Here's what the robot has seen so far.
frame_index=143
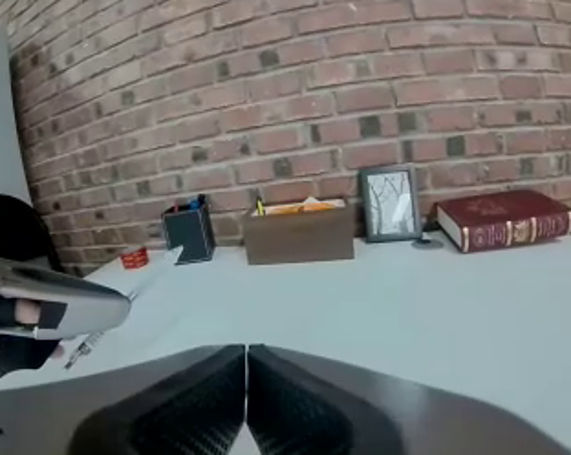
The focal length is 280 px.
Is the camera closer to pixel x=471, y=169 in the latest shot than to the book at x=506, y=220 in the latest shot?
No.
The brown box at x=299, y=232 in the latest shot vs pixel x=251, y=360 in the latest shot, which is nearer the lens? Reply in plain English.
Comparing how far the brown box at x=299, y=232 in the latest shot and pixel x=251, y=360 in the latest shot are from the camera, the nearer is pixel x=251, y=360 in the latest shot.
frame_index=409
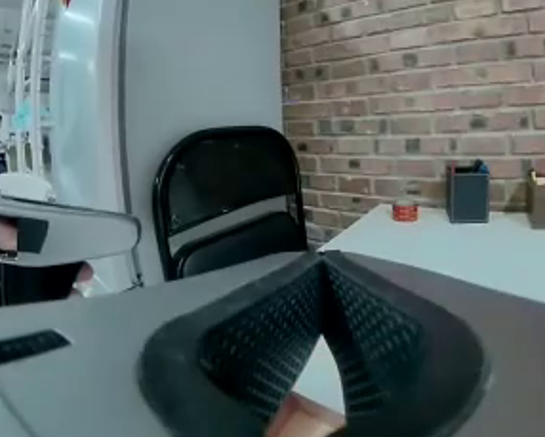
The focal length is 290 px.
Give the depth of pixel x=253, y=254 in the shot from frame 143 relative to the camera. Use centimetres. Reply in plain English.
The depth of pixel x=253, y=254 in the shot from frame 143 is 51.9 centimeters.
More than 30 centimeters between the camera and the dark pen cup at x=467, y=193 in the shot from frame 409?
Yes.
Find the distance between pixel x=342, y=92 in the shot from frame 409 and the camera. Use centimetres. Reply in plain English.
Along the camera's viewing axis, pixel x=342, y=92 in the shot from frame 409 is 78.3 centimeters out.
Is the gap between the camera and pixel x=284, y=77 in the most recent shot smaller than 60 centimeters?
No.
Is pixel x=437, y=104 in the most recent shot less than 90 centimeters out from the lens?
Yes.
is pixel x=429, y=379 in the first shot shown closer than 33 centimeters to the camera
Yes.
